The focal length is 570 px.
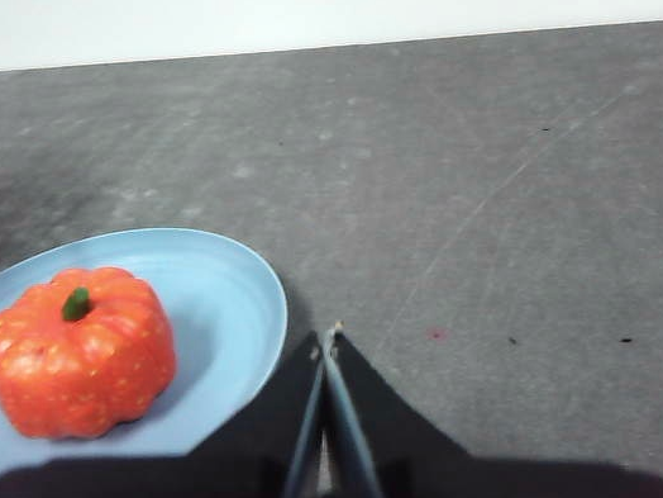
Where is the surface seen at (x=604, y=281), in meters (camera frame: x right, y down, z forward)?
(0.150, 0.018, 0.317)

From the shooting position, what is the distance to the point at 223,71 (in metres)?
0.704

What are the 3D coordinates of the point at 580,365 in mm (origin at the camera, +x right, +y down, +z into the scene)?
(117, 55, 272)

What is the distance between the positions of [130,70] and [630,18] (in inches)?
24.79

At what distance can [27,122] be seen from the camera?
2.052 feet

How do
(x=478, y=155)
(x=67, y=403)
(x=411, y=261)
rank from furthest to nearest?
(x=478, y=155) → (x=411, y=261) → (x=67, y=403)

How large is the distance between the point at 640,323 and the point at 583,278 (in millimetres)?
40

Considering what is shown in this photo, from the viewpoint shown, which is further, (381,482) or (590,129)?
(590,129)

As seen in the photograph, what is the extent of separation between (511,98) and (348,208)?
0.233m

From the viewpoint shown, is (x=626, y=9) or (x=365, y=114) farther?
(x=626, y=9)

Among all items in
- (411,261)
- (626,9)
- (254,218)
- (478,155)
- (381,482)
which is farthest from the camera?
(626,9)

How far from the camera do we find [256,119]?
0.566 m

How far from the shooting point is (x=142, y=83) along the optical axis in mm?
699

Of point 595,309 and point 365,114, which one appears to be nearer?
point 595,309

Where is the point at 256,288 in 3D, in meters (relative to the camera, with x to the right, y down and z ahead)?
(-0.043, 0.022, 0.324)

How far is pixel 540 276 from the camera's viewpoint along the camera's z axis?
1.068 feet

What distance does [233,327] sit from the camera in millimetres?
314

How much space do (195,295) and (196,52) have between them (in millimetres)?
535

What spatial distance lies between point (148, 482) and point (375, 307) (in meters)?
0.269

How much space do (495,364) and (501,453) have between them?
0.049 meters

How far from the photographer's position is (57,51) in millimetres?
795

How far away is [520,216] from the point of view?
0.376m

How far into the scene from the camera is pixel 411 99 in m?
0.562
